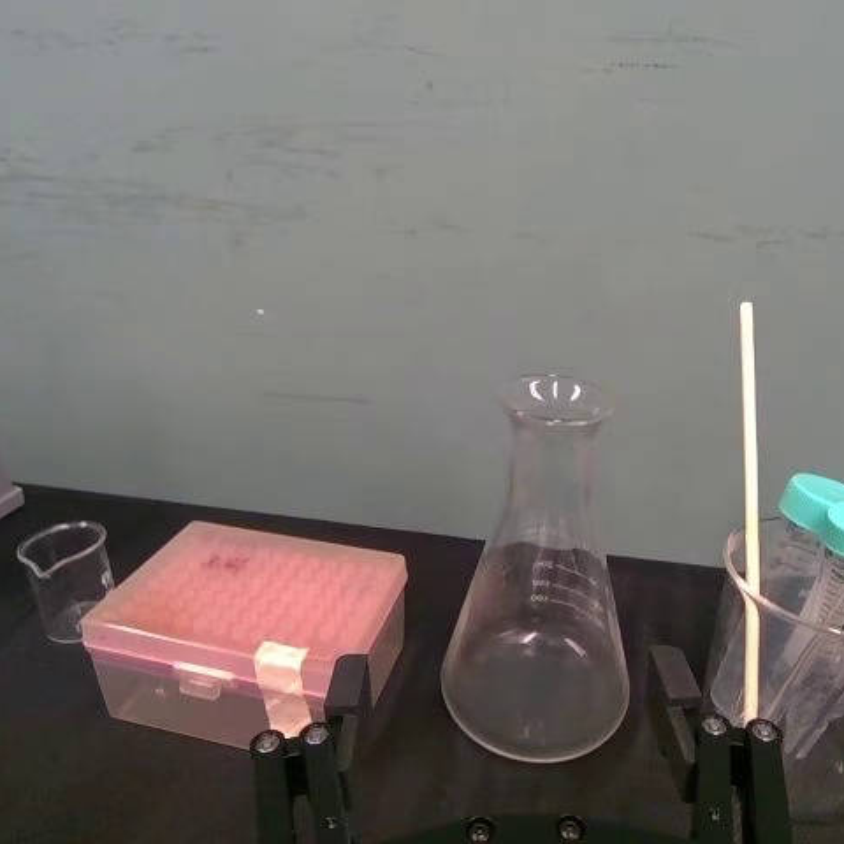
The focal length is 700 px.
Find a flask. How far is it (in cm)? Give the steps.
Pixel: (537, 582)
Edges: (534, 375), (534, 762)
Size in pixels = 762 − 375 = 387 px
Physical size ≈ 15.5 cm
Distance from the camera = focal length × physical size ÷ size in pixels = 700 × 15.5 ÷ 387 = 28.0 cm
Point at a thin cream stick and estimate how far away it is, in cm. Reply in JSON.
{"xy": [751, 491], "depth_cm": 27.1}
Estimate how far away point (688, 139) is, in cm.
54.4
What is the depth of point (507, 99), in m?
0.557
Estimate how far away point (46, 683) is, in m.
0.314
